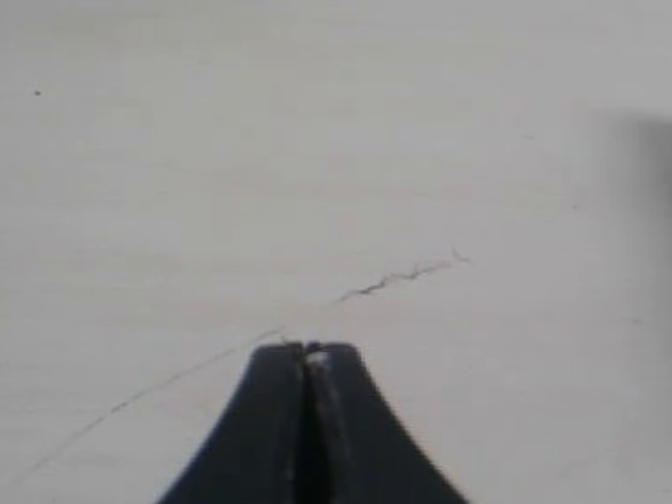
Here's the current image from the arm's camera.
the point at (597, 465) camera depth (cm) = 32
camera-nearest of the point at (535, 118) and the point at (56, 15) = point at (535, 118)
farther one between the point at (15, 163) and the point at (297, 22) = point at (297, 22)
